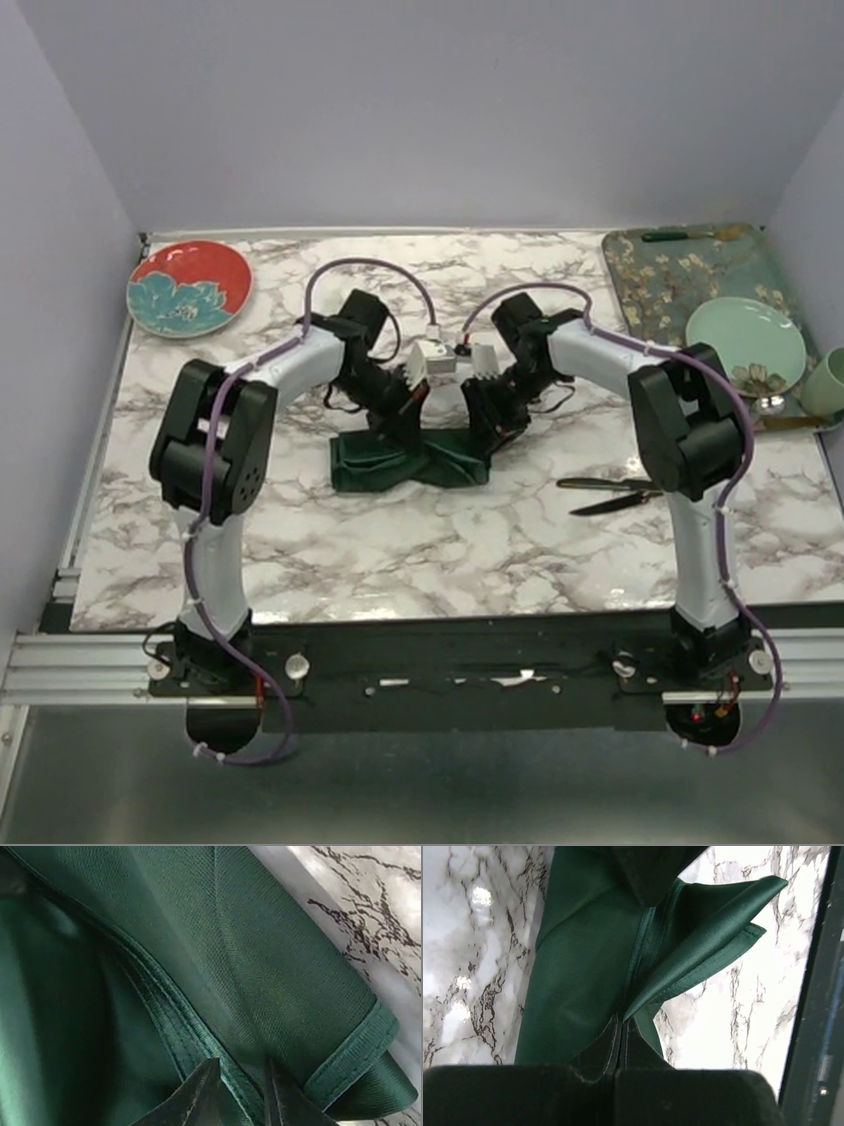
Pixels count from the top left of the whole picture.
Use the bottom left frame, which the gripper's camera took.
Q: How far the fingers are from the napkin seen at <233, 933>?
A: 1.9 in
